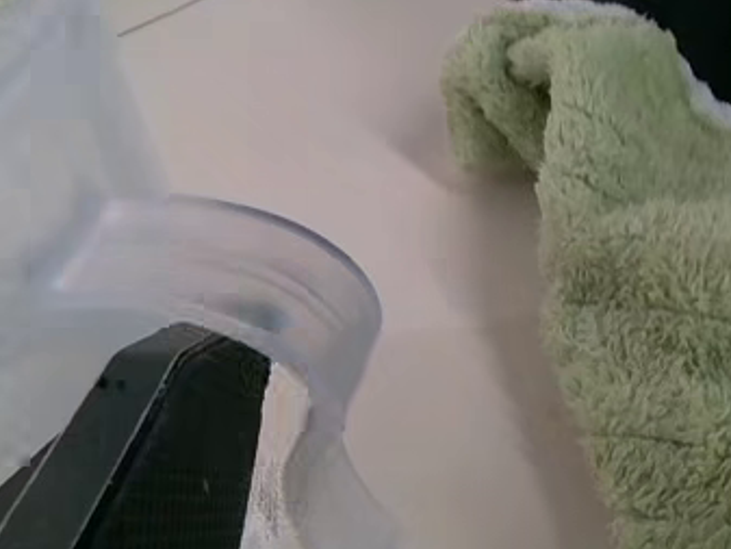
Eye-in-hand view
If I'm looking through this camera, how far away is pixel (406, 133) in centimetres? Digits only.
23.1
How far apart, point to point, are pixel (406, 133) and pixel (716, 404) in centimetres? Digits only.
12.6
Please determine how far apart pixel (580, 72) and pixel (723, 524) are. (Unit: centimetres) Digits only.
9.6
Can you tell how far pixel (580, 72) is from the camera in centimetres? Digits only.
17.3
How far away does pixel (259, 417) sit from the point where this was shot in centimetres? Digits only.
9.2
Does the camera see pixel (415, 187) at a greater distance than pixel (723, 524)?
yes
